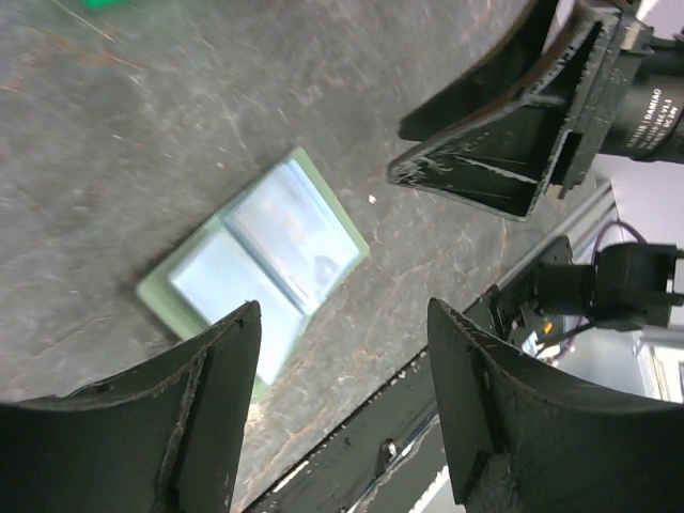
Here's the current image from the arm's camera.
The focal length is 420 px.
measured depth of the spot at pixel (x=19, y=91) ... 21.6 cm
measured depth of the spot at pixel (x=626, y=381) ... 70.4 cm
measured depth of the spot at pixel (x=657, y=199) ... 66.4 cm
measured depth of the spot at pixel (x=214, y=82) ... 28.1 cm
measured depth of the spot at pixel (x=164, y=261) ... 25.7 cm
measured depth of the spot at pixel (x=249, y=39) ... 29.9 cm
